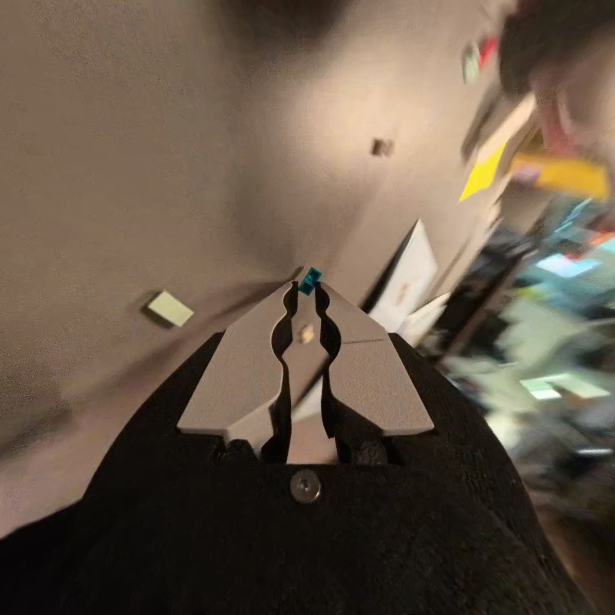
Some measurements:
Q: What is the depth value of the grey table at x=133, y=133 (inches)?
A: 2.8 in
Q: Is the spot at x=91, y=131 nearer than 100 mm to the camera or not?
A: yes
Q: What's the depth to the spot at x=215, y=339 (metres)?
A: 0.093 m
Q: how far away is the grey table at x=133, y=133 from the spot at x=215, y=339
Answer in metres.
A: 0.065 m
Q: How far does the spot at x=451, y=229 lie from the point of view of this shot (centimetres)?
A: 33.4 cm
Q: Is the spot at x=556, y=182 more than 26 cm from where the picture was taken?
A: yes
